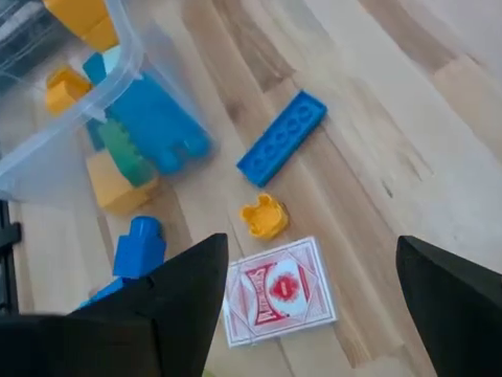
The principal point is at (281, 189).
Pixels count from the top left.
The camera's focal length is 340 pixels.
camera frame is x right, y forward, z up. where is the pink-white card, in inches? (0.0, 10.6, -3.2)
